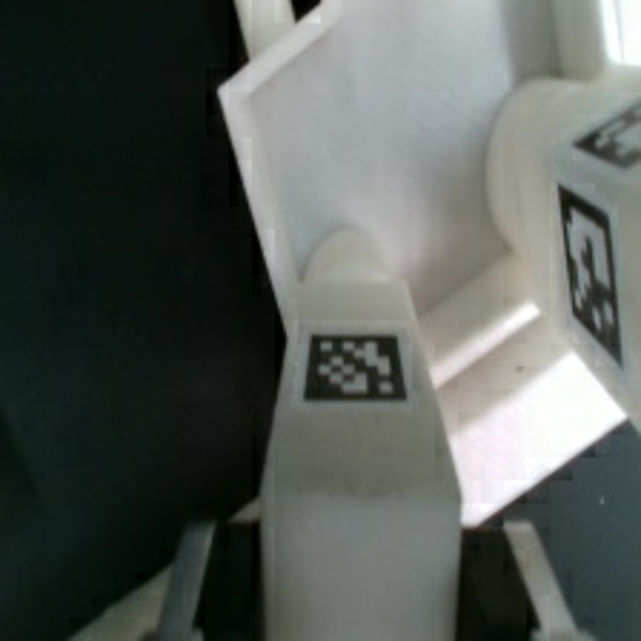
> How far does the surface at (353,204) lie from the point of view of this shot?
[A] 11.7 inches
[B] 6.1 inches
[B]
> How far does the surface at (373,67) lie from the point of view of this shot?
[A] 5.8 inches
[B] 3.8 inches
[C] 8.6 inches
[A]
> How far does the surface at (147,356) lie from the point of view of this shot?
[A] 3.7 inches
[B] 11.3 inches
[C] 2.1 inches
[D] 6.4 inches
[D]
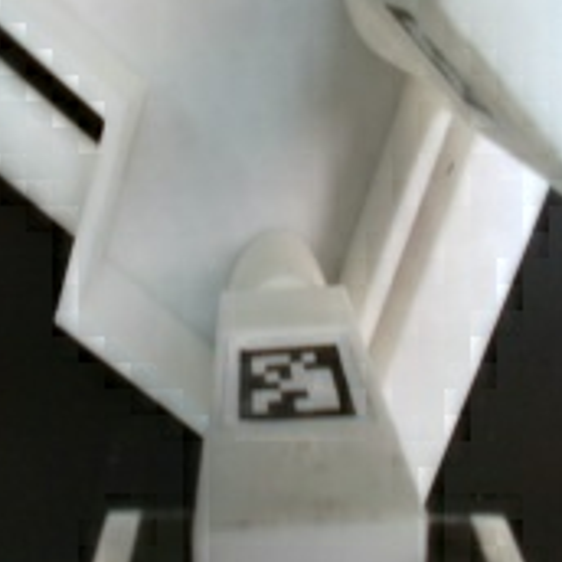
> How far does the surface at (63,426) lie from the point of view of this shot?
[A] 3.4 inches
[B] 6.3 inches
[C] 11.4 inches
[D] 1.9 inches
[B]
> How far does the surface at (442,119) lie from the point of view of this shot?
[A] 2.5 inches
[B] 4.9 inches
[B]
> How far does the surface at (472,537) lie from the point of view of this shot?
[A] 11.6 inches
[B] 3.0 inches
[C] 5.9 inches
[B]
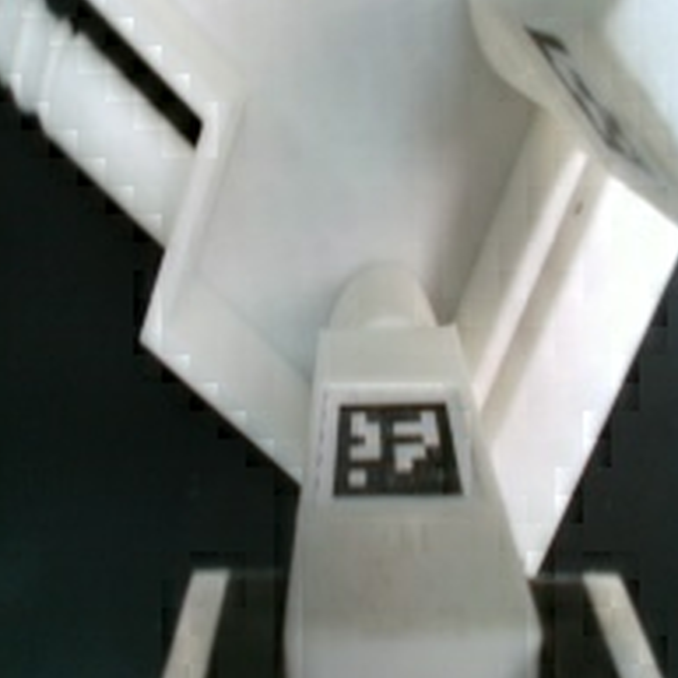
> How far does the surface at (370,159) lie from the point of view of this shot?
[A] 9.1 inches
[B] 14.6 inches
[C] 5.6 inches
[C]
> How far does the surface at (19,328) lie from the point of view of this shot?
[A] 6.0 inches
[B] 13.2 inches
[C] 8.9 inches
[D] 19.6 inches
[A]
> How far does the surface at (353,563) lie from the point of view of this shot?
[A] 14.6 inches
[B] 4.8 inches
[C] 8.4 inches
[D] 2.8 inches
[D]
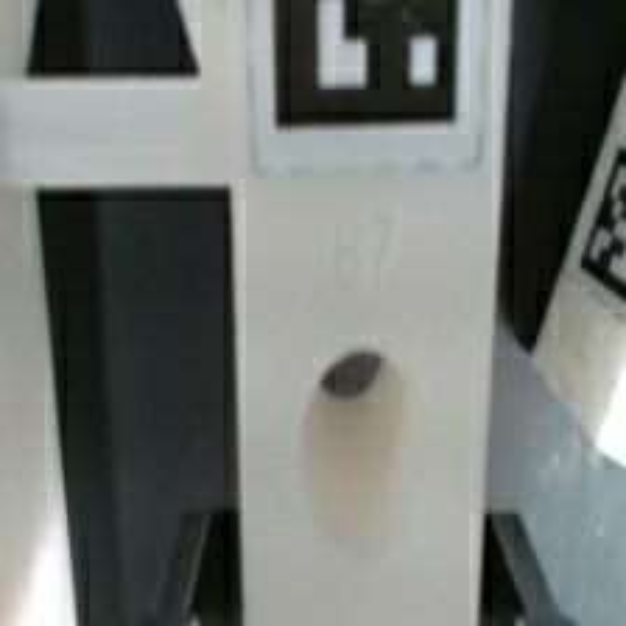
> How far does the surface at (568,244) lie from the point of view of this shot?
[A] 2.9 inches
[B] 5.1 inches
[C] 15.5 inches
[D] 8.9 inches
[B]
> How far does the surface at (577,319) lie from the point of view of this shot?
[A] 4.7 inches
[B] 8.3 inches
[A]
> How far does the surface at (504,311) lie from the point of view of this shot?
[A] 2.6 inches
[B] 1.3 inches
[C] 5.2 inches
[C]
